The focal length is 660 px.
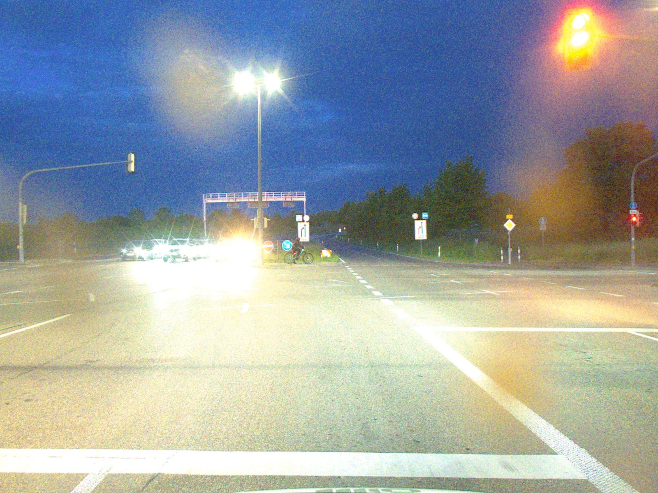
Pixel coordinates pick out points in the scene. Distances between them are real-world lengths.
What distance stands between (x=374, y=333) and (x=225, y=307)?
5.54 meters

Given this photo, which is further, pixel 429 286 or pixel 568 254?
pixel 568 254

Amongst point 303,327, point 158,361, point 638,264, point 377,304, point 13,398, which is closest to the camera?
point 13,398

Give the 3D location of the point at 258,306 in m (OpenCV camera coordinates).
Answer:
(-1.69, 1.39, 16.00)

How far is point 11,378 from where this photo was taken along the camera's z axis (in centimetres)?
745

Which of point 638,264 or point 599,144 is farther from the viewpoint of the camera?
point 599,144

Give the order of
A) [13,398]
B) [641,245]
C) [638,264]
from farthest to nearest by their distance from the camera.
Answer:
1. [641,245]
2. [638,264]
3. [13,398]

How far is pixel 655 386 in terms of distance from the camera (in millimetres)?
7239

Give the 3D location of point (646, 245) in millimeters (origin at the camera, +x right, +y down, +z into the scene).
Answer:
(21332, -33, 44493)

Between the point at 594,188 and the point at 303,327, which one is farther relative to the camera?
the point at 594,188

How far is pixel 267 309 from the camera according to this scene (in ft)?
51.0

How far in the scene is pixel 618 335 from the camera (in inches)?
441

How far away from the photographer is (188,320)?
13034mm

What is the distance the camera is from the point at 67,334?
35.7 feet

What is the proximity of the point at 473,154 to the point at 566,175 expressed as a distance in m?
13.4

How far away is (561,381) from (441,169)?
214ft

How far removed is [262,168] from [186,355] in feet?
111

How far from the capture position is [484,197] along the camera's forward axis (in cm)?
6919

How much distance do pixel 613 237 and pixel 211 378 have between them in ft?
181

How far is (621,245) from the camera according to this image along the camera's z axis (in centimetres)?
4569

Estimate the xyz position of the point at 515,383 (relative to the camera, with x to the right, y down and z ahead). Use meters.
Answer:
(2.09, 1.46, 7.41)

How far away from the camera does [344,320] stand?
13258 millimetres

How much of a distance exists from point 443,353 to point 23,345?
6046 millimetres
